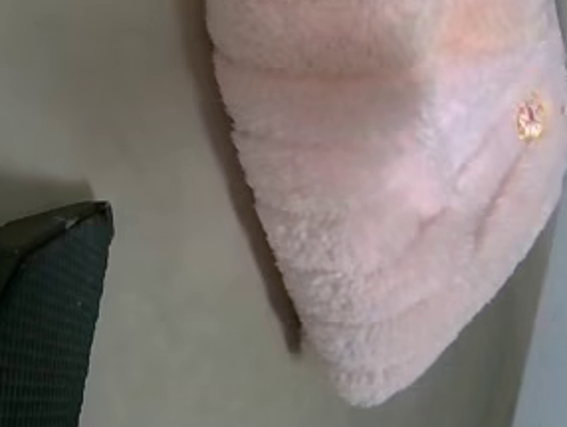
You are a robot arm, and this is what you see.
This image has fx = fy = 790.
Input: From the camera, how far is the spot at (131, 398)? Reply in plain English.
Output: The estimated depth of the spot at (131, 398) from the camera is 10.7 cm.
Input: I'd like the distance from the camera to the spot at (498, 30). Reply in plain English.
Output: Relative to the camera, the spot at (498, 30) sits at a depth of 14.0 cm.
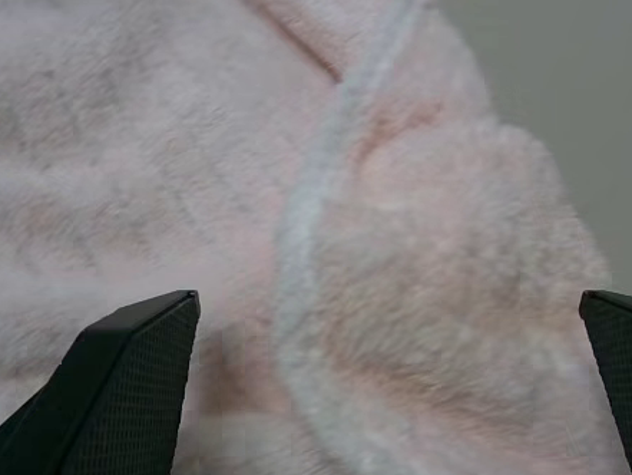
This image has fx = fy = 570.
Input: From the camera, how far is the spot at (383, 151)? Reply in plain English.
Output: The estimated depth of the spot at (383, 151) from the camera is 13.3 cm.
Input: I'd like the distance from the camera to the spot at (462, 435). Reply in plain English.
Output: Relative to the camera, the spot at (462, 435) sits at a depth of 10.3 cm.
